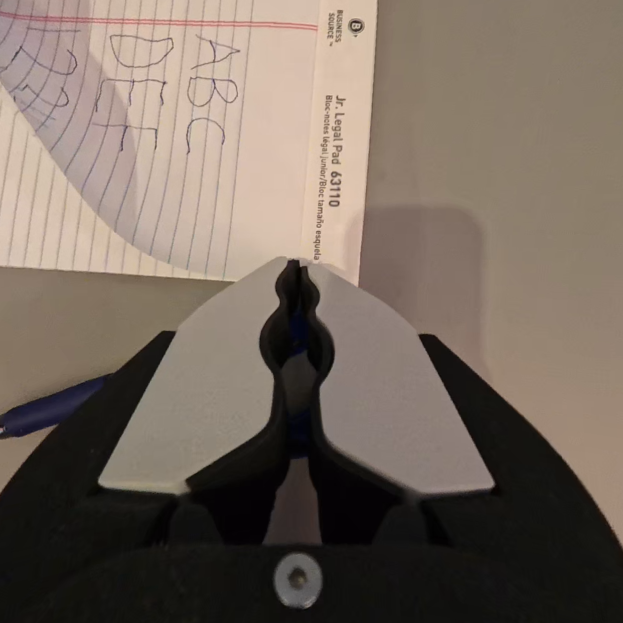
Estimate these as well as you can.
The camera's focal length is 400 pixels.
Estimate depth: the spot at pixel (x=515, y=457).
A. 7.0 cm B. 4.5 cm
A. 7.0 cm
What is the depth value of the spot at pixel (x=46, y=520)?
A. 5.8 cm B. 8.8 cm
A. 5.8 cm
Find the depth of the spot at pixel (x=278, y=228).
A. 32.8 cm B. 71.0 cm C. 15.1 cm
C. 15.1 cm
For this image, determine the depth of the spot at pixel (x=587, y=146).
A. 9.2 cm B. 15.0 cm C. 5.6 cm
B. 15.0 cm
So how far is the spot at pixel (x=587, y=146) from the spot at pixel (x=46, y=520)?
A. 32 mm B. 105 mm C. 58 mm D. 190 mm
D. 190 mm
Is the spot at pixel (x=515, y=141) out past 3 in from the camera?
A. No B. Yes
B. Yes
